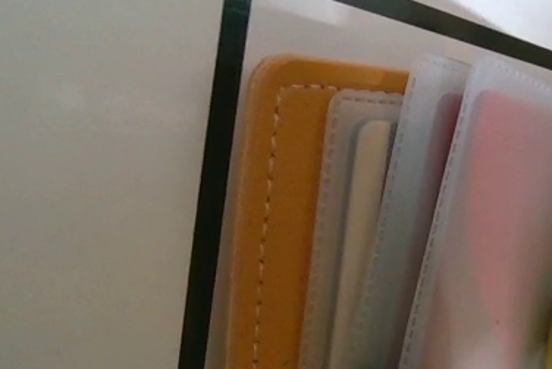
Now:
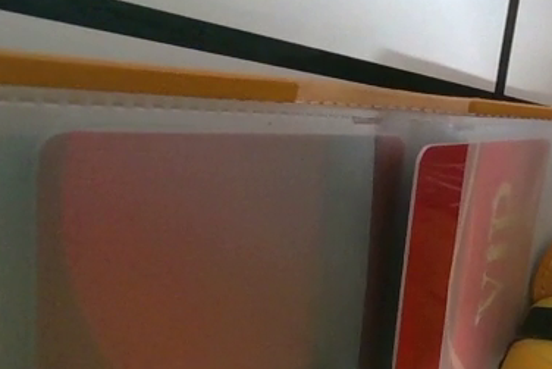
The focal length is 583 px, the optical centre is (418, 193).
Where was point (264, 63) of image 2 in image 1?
[447, 39]
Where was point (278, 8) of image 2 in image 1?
out of view
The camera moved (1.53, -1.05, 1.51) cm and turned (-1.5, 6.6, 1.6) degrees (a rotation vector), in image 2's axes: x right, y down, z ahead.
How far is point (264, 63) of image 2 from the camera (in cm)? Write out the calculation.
Match in image 1: (447, 39)
Lens distortion: small
Corrected for the turn = (447, 39) rotated by (1.5, -6.6, -1.6) degrees = (375, 23)
Shift in x = 375 − 264 = 111 px
Pixels from centre = 375 − 418 = -43 px
Depth = (focal length × move right − pixels from centre × move ahead) / shift = (583 × 1.53 − (-43) × 1.51) / 111 = (891.99 − (-64.93)) / 111 = 956.92 / 111 = 8.6 cm
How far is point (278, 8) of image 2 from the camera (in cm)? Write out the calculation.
Match in image 1: out of view, so can't triangulate
Depth ≈ 8.6 cm
